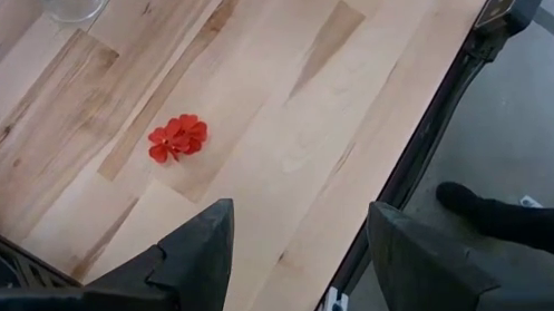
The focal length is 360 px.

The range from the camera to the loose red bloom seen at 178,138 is 12 in.
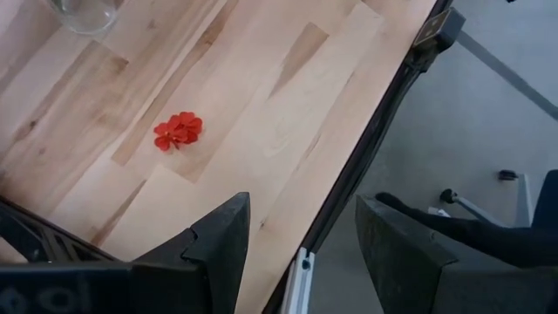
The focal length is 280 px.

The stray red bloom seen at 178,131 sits 12 in from the camera.
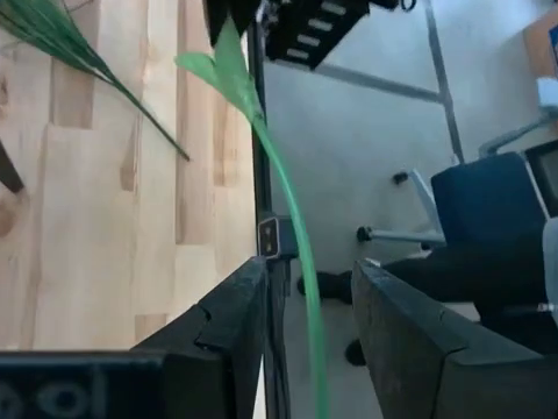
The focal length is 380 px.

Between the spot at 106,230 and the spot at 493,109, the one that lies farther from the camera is the spot at 493,109.
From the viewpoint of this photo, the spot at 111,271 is 14 in away.
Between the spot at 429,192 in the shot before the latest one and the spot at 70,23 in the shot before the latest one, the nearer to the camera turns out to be the spot at 70,23 in the shot before the latest one.
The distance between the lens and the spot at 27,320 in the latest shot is 13 in.
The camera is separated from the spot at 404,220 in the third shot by 66 in.
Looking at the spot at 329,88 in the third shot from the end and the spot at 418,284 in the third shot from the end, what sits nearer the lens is the spot at 418,284 in the third shot from the end.
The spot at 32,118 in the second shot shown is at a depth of 11 in.
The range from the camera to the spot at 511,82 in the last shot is 96 in.
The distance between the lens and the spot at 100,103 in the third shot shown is 16 in.
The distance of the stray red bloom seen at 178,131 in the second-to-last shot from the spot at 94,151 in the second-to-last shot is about 4 in.
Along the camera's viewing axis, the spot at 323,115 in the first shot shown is 14 in out.
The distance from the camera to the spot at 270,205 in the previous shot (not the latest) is 13 in.
